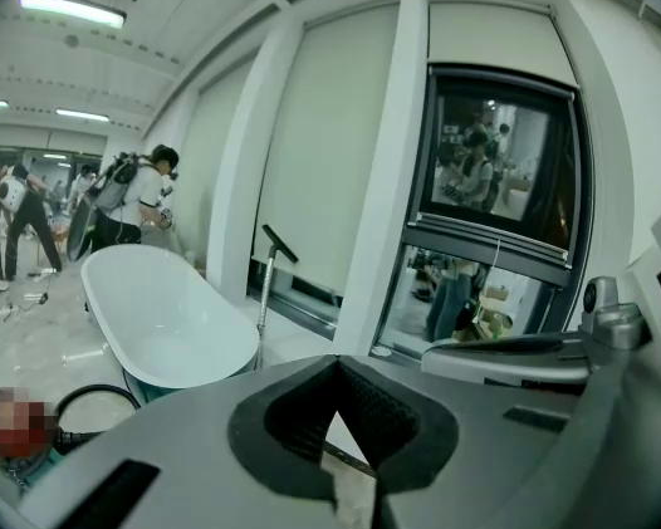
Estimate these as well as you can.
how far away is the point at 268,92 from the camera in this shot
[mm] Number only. 913
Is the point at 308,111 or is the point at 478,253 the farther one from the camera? point at 308,111
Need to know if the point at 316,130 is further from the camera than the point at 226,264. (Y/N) N
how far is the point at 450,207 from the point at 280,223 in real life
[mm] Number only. 863
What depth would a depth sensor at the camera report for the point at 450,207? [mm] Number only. 675
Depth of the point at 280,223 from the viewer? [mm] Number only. 1060
